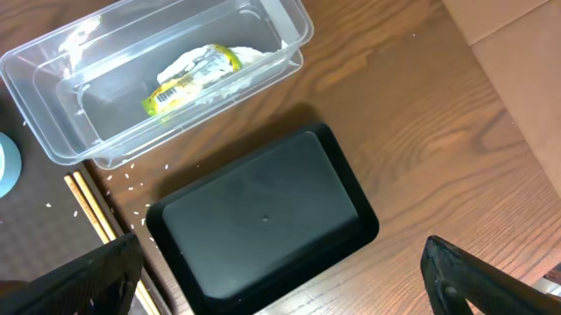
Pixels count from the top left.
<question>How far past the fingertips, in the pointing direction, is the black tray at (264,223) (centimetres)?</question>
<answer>About 25.8 centimetres.</answer>
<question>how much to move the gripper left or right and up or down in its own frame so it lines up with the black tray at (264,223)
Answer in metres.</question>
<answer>0.021 metres left / 0.185 metres down.</answer>
